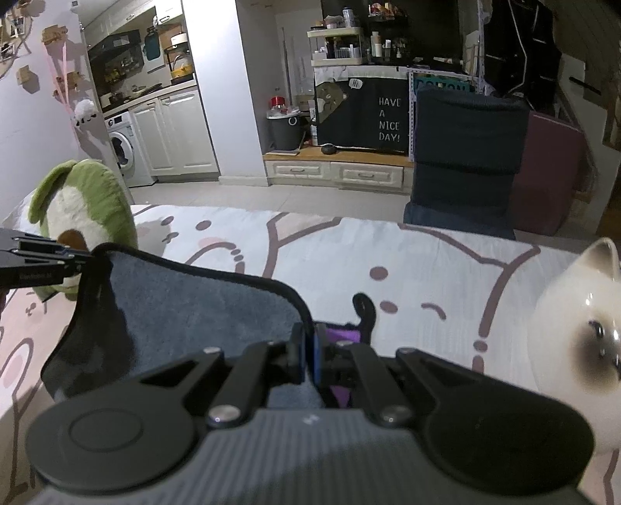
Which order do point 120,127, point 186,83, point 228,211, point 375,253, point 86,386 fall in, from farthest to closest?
1. point 120,127
2. point 186,83
3. point 228,211
4. point 375,253
5. point 86,386

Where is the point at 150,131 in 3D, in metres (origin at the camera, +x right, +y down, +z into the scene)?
(-1.465, -1.211, 2.148)

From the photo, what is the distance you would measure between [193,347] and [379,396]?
167mm

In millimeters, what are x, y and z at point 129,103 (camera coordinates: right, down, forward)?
(-1680, -1495, 1987)

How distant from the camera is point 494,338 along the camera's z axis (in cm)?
22.2

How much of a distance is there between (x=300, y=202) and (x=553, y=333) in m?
1.850

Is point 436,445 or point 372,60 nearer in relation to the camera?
point 436,445

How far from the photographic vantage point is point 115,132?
2222mm

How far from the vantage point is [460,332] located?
235 millimetres

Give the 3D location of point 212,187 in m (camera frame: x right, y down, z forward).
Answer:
(-0.831, -0.655, 2.307)

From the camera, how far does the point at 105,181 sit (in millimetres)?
306

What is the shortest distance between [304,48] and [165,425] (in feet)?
7.864

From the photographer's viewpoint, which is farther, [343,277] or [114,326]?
[343,277]

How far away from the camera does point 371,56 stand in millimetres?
1427

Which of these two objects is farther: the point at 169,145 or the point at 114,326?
the point at 169,145

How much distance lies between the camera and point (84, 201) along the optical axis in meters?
0.286

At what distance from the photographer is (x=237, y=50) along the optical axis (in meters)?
1.485

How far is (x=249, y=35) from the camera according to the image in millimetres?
1479

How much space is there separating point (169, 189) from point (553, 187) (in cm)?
301.9

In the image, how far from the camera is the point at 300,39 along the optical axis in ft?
5.606

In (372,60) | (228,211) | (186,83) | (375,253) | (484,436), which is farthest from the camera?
(186,83)

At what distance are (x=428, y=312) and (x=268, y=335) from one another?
0.534 ft

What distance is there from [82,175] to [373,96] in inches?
68.01
